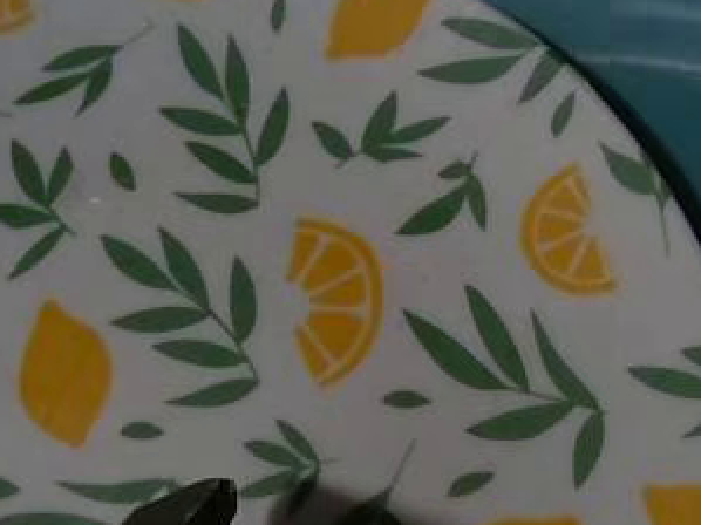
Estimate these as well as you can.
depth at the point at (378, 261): 13 cm
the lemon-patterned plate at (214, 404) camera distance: 13 cm
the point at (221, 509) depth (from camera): 11 cm
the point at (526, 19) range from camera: 15 cm
